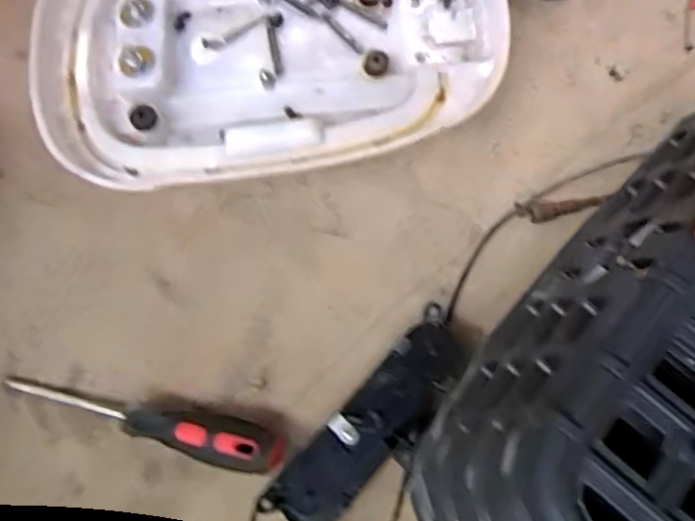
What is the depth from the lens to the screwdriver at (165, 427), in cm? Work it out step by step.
Opposite edges: (6, 376), (282, 461)
Real span across the view ≈ 19.2 cm
Span in pixels = √((282 - 6)² + (461 - 376)²) = 289 px
Focal length ≈ 640 px
Depth = focal length · real span / span in pixels = 640 · 19.2 / 289 = 42.5 cm
